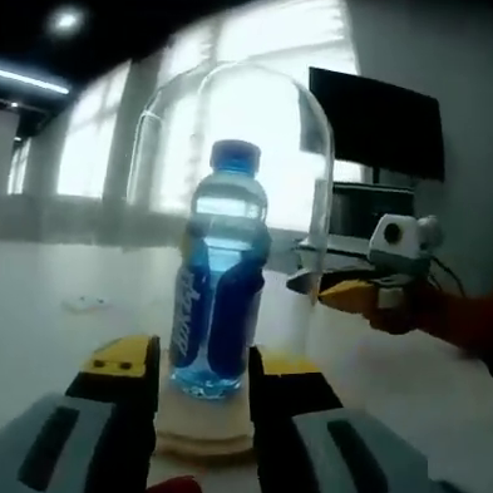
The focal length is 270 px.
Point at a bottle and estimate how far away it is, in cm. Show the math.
Position in the image: (227, 240)
Opposite edges: (182, 262), (262, 277)
Size in pixels = √((262 − 182)² + (277 − 262)²) = 81 px
True size ≈ 5.9 cm
Distance from the camera = focal length × true size ÷ size in pixels = 270 × 5.9 ÷ 81 = 19.7 cm
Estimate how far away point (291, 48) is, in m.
1.421
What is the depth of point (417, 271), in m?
0.243
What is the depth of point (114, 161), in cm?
253.4
